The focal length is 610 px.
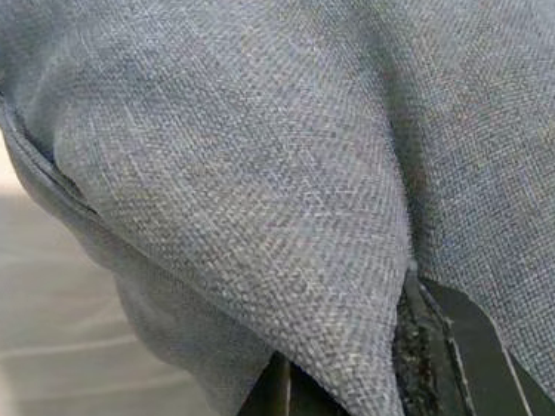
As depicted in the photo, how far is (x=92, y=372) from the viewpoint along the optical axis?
0.832ft

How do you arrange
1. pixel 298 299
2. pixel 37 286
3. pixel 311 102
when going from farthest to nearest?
pixel 37 286 > pixel 311 102 > pixel 298 299

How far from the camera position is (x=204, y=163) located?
8.4 cm

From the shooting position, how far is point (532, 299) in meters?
0.089

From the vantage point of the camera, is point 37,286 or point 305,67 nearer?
point 305,67

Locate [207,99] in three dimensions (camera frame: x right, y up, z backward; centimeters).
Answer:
(-1.0, 1.6, -9.2)

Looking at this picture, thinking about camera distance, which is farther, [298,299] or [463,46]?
[463,46]

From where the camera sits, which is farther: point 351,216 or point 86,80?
point 86,80

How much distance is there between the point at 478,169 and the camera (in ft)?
0.343

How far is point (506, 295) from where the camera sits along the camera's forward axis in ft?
0.300

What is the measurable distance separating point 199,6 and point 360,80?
3.2 centimetres

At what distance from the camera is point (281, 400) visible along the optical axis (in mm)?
67

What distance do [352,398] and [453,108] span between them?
0.066 meters

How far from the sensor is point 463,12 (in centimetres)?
12.2

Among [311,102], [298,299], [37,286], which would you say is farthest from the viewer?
[37,286]

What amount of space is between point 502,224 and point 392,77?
3.4 cm

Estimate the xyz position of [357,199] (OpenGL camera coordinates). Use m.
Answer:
(0.011, 0.001, -0.082)

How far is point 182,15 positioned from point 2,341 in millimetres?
200

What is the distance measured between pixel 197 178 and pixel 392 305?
1.23 inches

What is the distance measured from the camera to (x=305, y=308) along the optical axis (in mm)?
67

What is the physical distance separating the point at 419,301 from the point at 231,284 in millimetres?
25

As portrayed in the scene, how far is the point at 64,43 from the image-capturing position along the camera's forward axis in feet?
0.393

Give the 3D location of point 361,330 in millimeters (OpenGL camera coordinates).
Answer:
(9, -14, -66)
